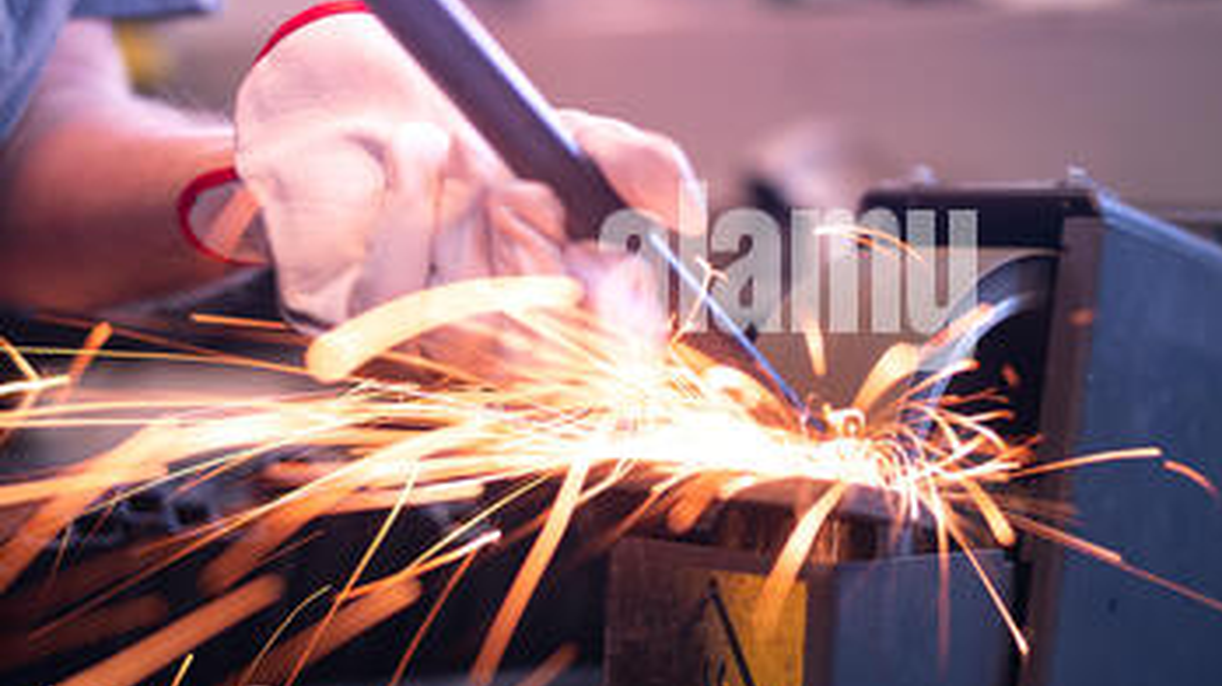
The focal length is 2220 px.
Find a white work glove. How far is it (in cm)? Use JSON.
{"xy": [418, 183], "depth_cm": 78.2}
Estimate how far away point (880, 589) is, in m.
0.66
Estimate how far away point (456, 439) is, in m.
0.77
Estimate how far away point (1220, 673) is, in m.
0.81
